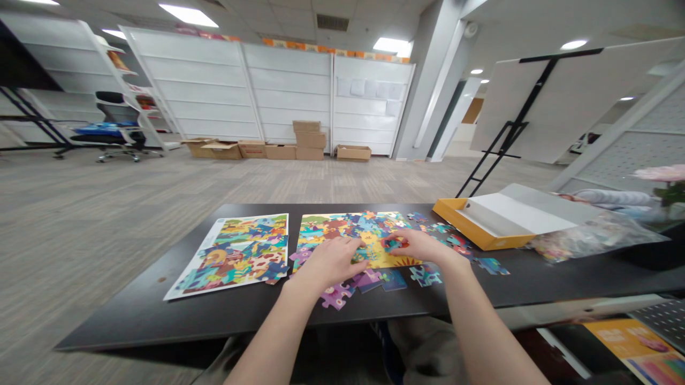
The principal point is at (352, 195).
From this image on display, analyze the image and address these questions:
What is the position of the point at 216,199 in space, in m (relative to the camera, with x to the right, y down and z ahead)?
(-1.254, 0.051, 1.524)

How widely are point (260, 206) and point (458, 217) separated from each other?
1.551 metres

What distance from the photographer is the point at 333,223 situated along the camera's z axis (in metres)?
0.473

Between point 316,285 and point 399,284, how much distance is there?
0.560 feet

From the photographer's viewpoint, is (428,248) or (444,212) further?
(444,212)

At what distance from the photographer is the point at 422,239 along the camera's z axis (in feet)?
1.057

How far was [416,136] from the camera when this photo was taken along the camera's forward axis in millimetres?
2803

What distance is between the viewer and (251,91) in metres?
2.141

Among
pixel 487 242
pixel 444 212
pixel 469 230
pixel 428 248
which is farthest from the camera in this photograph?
pixel 444 212

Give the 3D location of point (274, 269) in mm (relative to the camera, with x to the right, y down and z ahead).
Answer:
(-152, 191, 322)

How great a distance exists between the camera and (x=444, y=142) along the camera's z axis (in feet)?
10.051

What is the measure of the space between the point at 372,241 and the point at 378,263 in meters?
0.073

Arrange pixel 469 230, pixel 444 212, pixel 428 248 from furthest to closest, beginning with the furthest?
pixel 444 212 > pixel 469 230 > pixel 428 248

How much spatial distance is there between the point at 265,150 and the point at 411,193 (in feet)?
7.888

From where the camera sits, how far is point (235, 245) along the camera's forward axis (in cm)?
37.6

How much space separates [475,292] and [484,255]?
0.217 m

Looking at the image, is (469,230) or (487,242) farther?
(469,230)

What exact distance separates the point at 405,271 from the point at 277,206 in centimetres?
148.2

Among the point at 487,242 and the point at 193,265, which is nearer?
the point at 193,265

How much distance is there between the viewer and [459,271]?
0.259 metres

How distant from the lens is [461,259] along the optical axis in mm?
273

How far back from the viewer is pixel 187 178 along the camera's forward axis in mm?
1914

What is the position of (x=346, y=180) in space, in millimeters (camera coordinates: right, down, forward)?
(-80, -250, 2078)
